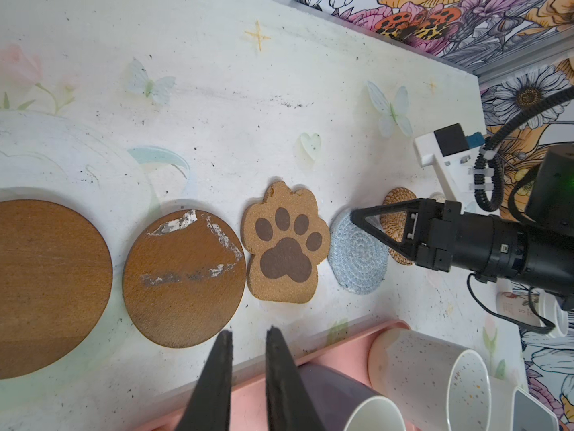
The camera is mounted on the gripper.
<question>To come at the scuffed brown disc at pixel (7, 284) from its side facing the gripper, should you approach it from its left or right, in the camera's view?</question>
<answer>Right.</answer>
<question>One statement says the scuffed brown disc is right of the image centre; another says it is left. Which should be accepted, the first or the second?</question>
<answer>The second.</answer>
